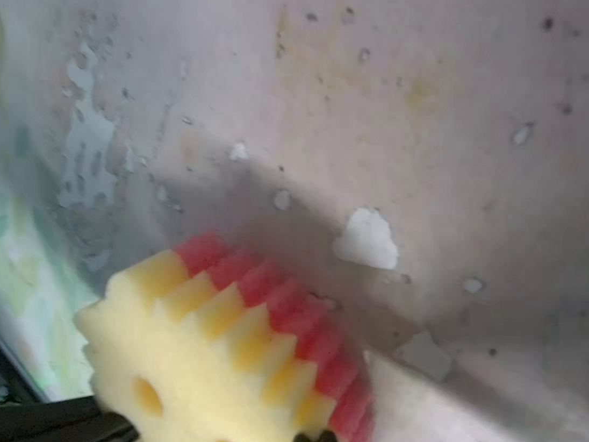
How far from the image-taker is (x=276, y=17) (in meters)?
0.110

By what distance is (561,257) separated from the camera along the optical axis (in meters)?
0.079

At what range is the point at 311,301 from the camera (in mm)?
122

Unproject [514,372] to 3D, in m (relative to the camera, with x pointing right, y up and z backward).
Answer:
(0.057, -0.037, -0.089)

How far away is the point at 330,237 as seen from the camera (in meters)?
0.113

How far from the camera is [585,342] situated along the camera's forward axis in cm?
7.9

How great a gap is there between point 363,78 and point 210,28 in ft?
0.193

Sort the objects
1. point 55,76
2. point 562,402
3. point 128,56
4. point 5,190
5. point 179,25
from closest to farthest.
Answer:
1. point 562,402
2. point 179,25
3. point 128,56
4. point 55,76
5. point 5,190

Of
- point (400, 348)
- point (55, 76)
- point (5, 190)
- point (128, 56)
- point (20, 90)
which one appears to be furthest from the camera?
point (5, 190)

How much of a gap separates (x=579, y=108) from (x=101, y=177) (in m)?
0.189

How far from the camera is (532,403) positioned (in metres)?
0.087

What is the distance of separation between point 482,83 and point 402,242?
0.135ft

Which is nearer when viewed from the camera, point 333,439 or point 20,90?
point 333,439

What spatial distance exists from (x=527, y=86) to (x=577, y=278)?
0.135 ft

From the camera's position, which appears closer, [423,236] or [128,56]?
[423,236]

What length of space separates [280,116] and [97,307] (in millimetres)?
87

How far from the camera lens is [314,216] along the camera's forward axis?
4.55 inches

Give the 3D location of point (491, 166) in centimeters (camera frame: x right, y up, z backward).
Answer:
(4.7, 1.2, -8.4)

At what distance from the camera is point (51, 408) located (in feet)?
0.442

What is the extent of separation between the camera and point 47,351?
275 millimetres

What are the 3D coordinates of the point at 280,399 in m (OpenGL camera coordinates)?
(-0.003, -0.044, -0.092)

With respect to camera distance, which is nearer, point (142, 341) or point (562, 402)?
point (562, 402)

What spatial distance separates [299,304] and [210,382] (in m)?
0.036
